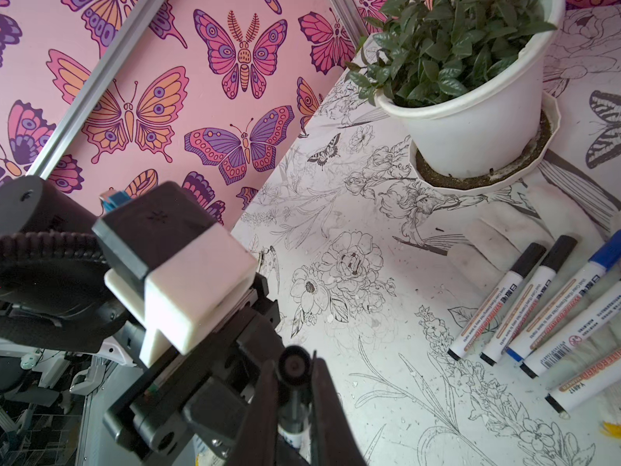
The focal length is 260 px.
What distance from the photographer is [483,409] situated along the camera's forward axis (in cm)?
26.8

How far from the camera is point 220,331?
14.3cm

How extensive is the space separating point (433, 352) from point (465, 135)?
0.226m

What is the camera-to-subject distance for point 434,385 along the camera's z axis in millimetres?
297

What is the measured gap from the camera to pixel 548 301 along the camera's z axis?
0.265m

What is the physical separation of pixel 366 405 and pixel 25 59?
75.6cm

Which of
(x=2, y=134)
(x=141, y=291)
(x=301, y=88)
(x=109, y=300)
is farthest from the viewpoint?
(x=301, y=88)

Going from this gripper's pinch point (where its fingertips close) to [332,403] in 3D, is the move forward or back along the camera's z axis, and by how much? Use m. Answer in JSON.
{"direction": "back", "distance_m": 0.021}

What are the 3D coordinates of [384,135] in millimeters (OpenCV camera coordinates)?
(134, -169, 494)

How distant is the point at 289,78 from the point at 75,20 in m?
0.438

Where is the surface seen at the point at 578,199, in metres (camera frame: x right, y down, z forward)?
(0.275, -0.033, 0.291)

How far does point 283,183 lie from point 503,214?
1.415 ft

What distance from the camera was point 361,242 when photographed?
42.7 cm

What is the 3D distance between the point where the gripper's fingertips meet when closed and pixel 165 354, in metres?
0.076

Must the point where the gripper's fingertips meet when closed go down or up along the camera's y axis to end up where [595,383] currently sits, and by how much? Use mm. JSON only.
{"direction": "down", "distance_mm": 59}

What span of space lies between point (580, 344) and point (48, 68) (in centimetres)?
82.8

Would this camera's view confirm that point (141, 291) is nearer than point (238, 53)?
Yes

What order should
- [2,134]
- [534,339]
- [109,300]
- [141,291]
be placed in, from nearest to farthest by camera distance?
[141,291] → [109,300] → [534,339] → [2,134]

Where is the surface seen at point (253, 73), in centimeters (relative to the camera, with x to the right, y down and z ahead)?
(-14.2, -36.3, 62.2)

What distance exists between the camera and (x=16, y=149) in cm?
46.5

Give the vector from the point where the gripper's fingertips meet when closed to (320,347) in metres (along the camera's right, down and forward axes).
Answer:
(0.019, 0.110, 0.300)

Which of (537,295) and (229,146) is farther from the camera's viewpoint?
(229,146)

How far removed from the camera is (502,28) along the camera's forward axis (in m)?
0.237

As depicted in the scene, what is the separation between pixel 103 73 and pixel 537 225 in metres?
0.712

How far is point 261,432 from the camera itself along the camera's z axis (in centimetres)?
6.4

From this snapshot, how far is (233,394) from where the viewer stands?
0.121 m

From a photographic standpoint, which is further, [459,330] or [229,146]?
[229,146]
